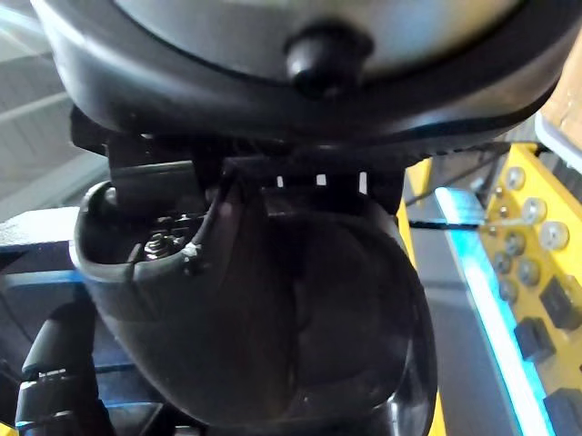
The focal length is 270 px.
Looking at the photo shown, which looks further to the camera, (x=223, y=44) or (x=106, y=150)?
(x=106, y=150)

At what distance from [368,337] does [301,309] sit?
31mm

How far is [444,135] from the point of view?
61 millimetres

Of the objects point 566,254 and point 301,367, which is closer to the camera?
point 301,367

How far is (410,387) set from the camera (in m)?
0.115

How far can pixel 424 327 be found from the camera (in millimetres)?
105

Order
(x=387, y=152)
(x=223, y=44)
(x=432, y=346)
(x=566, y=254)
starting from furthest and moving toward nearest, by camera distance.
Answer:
(x=566, y=254)
(x=432, y=346)
(x=387, y=152)
(x=223, y=44)

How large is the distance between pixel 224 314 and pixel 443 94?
0.064 m

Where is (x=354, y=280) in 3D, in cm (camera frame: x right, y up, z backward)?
(2.2, -2.2, -10.4)

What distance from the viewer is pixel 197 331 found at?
62 mm

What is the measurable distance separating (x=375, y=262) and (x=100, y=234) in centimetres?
8.5

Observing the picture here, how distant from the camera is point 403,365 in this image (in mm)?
115

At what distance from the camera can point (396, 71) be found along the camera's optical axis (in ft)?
0.162

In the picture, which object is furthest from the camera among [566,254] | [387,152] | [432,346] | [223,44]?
[566,254]

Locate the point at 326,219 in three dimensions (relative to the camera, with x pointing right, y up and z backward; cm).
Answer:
(1.0, 0.1, -9.6)

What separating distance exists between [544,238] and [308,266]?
0.930 m

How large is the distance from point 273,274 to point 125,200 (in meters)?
0.045

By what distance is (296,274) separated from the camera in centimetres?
10.2

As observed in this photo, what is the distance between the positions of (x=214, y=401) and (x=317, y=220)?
2.42 inches

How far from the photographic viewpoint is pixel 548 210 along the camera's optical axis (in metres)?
0.737

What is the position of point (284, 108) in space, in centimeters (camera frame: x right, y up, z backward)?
(-0.2, 2.2, -5.2)

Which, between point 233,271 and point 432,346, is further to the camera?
point 432,346

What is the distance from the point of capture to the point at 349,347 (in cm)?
11.3
